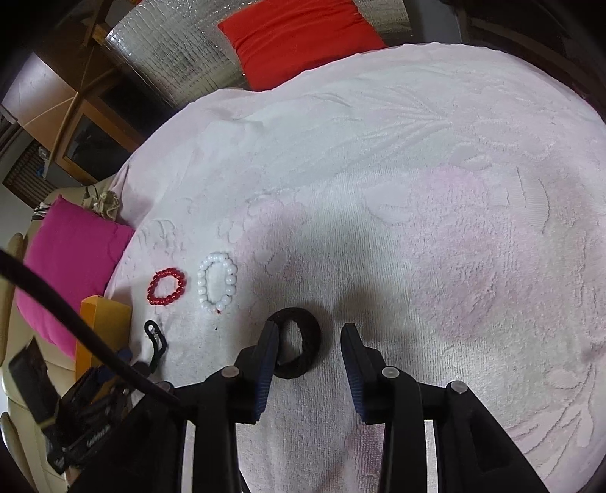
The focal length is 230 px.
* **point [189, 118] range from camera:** 40.0cm
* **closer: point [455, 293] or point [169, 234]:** point [455, 293]
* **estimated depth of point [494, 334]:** 9.7cm
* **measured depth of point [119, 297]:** 32.4cm
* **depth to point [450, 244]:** 12.8cm
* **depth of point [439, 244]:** 13.1cm
